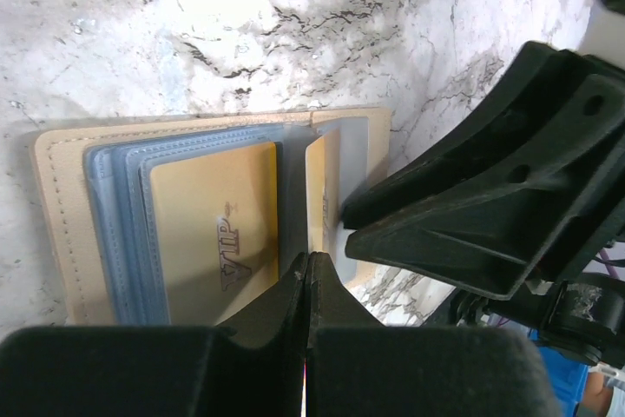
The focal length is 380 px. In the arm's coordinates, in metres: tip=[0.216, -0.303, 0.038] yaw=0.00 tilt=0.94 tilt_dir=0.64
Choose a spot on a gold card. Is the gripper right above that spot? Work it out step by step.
Gold card: pixel (213, 190)
Going straight down, the gripper lands at: (281, 247)
Error right in the picture ≈ -0.030 m
Error up in the picture ≈ 0.033 m
Picture right, in the arm's axes = (cos(yaw), sin(yaw)) = (cos(0.00), sin(0.00)) = (1.000, 0.000)
Picture up, in the arm's axes = (-sin(yaw), cos(yaw)) = (0.000, 1.000)
Move = error right * picture right + error up * picture up = -0.030 * (1.000, 0.000) + 0.033 * (0.000, 1.000) = (-0.030, 0.033) m
New position = tip + move = (0.216, -0.303) + (-0.030, 0.033) = (0.186, -0.270) m
Distance to move = sqrt((-0.030)^2 + 0.033^2) = 0.045 m
Lined up (within 0.02 m)? 0.045 >= 0.02, so no
